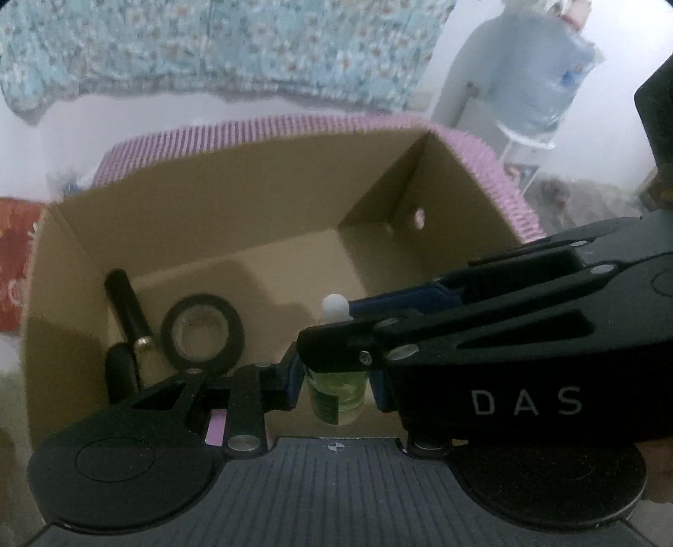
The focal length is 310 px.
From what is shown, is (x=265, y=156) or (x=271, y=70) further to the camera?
(x=271, y=70)

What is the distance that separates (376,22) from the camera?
61.4cm

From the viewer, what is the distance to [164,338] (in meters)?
0.205

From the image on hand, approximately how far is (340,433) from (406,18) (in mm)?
907

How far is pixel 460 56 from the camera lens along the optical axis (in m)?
0.742

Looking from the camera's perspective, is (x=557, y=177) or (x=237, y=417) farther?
(x=557, y=177)

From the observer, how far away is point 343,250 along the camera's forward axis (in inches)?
11.34

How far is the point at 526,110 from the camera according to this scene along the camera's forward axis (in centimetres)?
71.4

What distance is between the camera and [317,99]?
80.5 cm

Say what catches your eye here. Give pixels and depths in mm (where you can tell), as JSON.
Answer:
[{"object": "dropper bottle", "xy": [338, 393], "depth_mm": 123}, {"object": "water jug", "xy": [542, 71]}, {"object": "floral sheet", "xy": [211, 46], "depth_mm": 570}]

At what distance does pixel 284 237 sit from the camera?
282 mm

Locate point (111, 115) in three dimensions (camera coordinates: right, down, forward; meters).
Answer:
(-0.641, -0.456, 0.629)

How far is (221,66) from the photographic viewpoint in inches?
24.69

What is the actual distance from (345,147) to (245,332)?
159 millimetres

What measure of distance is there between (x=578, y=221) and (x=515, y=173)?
2.102 feet

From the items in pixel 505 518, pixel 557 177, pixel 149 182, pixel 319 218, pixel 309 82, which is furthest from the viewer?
pixel 557 177

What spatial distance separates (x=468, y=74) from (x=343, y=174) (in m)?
0.901

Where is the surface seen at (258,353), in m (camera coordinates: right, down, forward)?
(-0.060, 0.056, 0.227)
